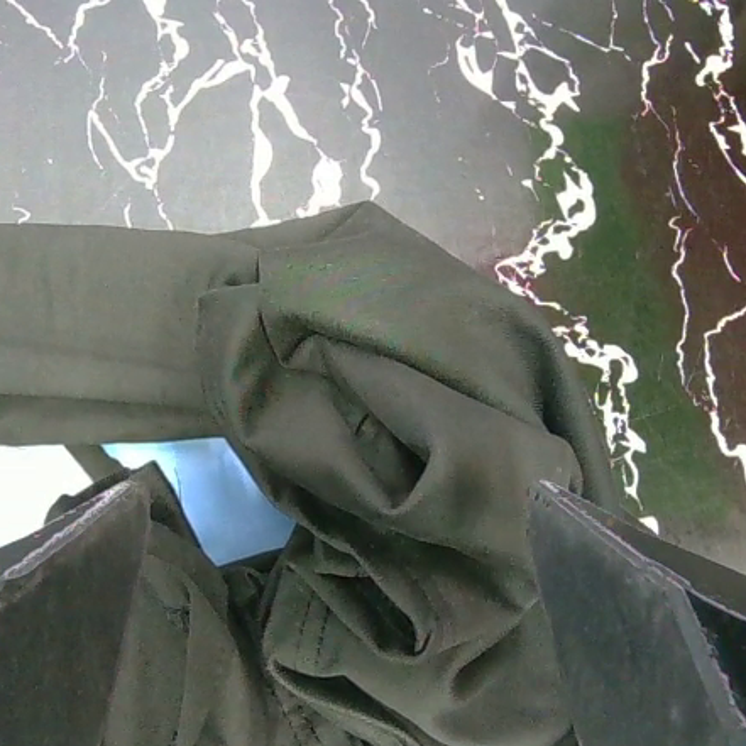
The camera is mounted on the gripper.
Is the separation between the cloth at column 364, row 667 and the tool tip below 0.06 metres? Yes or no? No
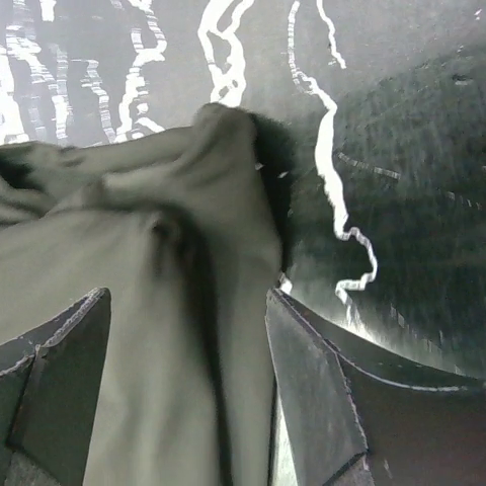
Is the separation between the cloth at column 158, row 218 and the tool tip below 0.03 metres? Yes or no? No
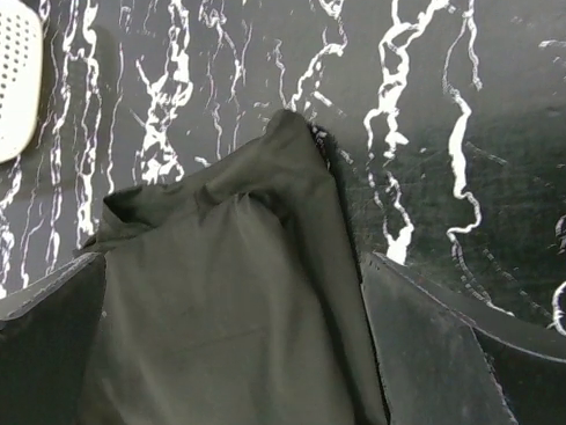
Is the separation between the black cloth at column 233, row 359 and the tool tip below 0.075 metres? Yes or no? No
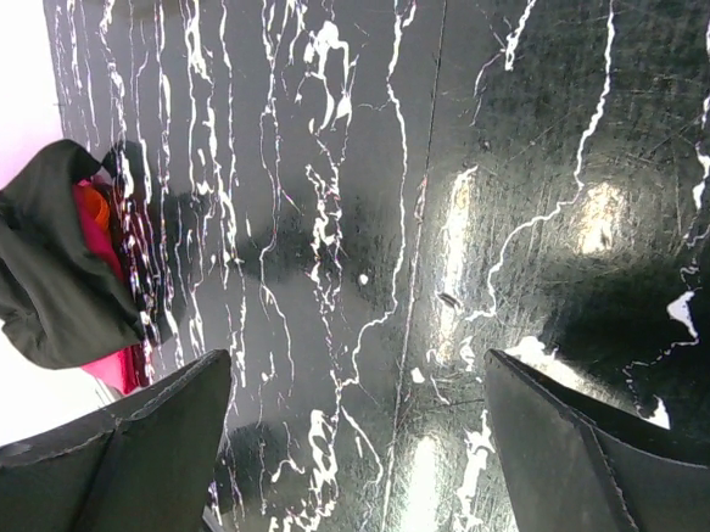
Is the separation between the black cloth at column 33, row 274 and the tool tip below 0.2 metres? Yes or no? No
